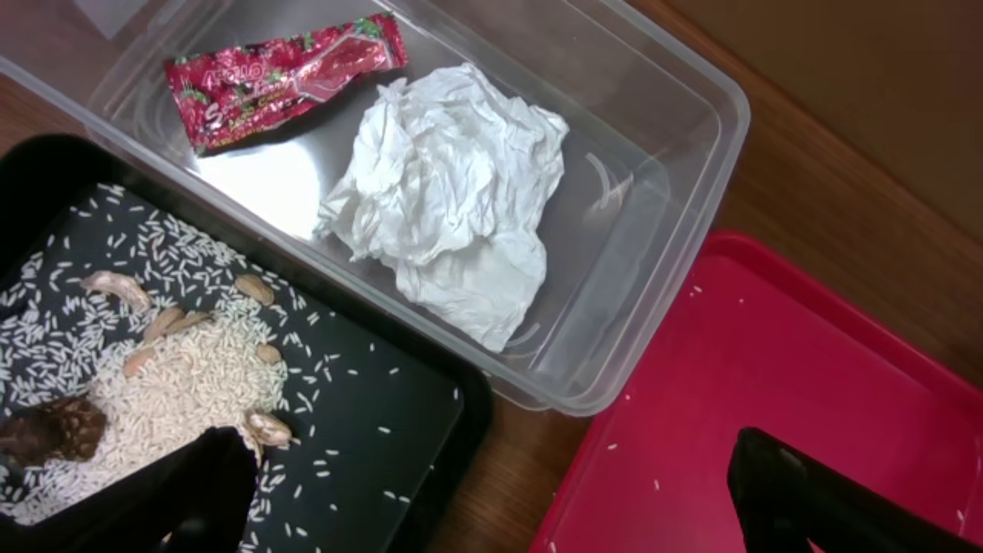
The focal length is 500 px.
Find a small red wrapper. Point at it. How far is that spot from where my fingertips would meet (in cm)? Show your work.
Where the fingertips would meet: at (487, 454), depth: about 9.5 cm
Small red wrapper: at (243, 86), depth: about 28.8 cm
Ahead = object depth - fingertip depth = 28.8 - 9.5 = 19.3 cm
Right of the fingertips: about -14.4 cm
Down from the fingertips: about -14.5 cm
Total distance = sqrt(ahead^2 + right^2 + down^2) = sqrt(19.3^2 + (-14.4)^2 + (-14.5)^2) = 28.1 cm
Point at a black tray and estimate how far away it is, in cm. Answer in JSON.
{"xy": [427, 401], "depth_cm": 29.3}
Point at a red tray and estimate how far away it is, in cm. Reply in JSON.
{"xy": [765, 358], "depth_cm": 34.1}
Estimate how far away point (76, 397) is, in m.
0.256
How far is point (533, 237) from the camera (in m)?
0.301
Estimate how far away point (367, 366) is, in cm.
28.9
